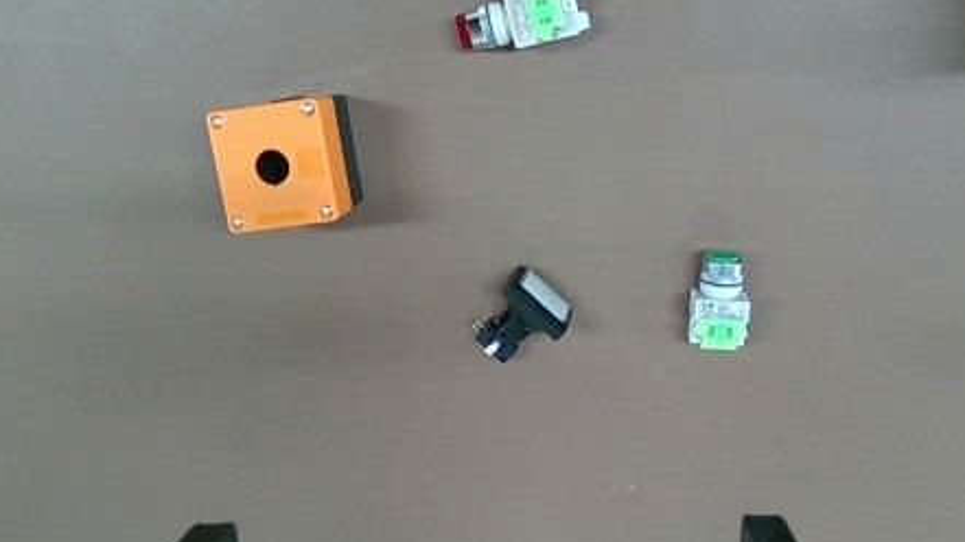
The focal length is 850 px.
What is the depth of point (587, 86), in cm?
56.8
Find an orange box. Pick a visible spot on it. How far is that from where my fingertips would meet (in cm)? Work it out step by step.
Where the fingertips would meet: pixel (496, 535), depth ≈ 16.4 cm
Orange box: pixel (287, 160), depth ≈ 52.3 cm
Ahead = object depth − fingertip depth = 52.3 − 16.4 = 35.9 cm
Right of the fingertips ≈ -15.1 cm
Down from the fingertips ≈ -9.6 cm
Total distance = √(ahead² + right² + down²) = √(35.9² + (-15.1)² + (-9.6)²) = 40.1 cm
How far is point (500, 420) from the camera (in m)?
0.618
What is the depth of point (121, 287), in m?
0.608
